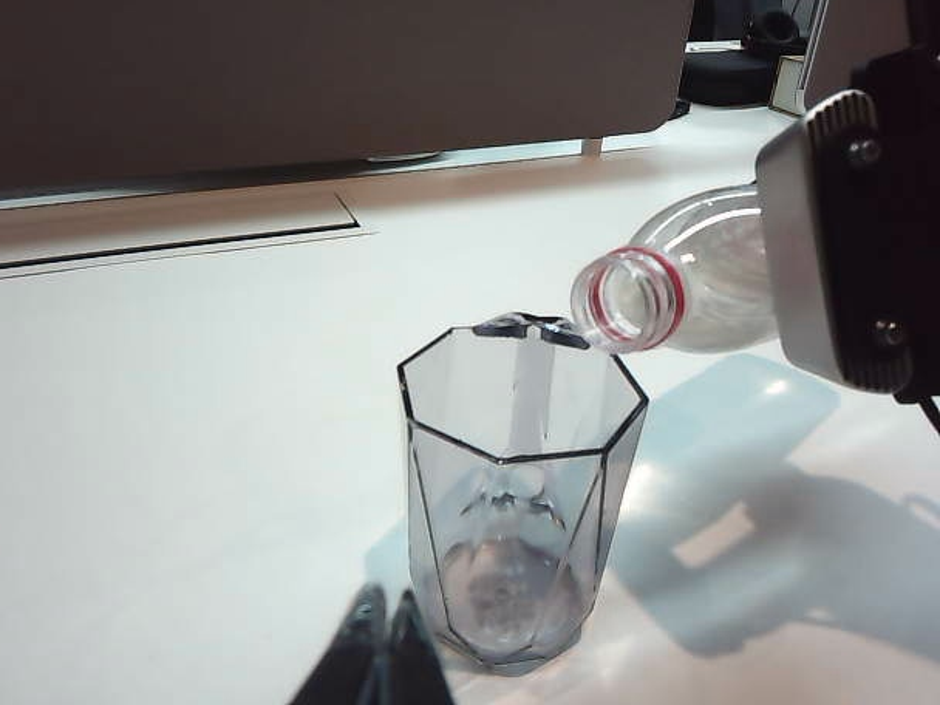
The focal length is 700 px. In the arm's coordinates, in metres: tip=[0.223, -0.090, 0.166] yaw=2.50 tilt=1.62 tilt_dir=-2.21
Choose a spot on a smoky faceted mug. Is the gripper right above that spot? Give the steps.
Smoky faceted mug: at (515, 504)
Where the gripper would land: below the picture
Gap right in the picture: about 0.025 m
Gap up in the picture: about 0.097 m
Picture right, in the arm's axes = (cos(yaw), sin(yaw)) = (cos(2.50), sin(2.50)) = (-0.801, 0.598)
Picture up, in the arm's axes = (-sin(yaw), cos(yaw)) = (-0.598, -0.801)
Move = gap right * picture right + gap up * picture up = 0.025 * (-0.801, 0.598) + 0.097 * (-0.598, -0.801) = (-0.078, -0.063) m
New position = tip + move = (0.223, -0.090) + (-0.078, -0.063) = (0.145, -0.153) m
Distance to move = sqrt((-0.078)^2 + (-0.063)^2) = 0.100 m
Lined up (within 0.02 m)? 0.100 >= 0.02, so no
